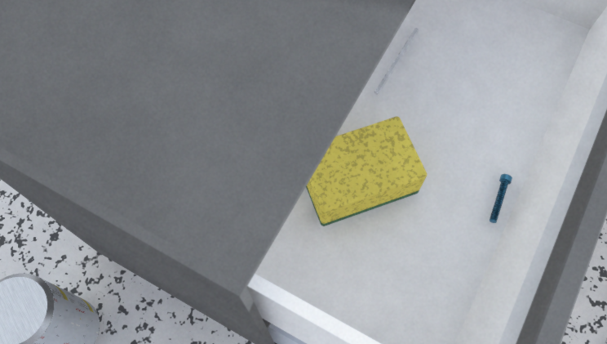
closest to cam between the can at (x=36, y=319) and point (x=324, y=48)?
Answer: point (x=324, y=48)
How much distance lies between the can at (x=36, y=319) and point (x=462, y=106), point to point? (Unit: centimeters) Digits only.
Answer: 40.9
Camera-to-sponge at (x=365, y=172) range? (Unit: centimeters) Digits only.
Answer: 42.8
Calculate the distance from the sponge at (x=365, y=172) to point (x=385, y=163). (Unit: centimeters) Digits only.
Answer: 1.7
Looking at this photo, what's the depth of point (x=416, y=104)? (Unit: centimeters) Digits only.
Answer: 49.5
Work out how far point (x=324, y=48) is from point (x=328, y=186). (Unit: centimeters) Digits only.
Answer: 12.5
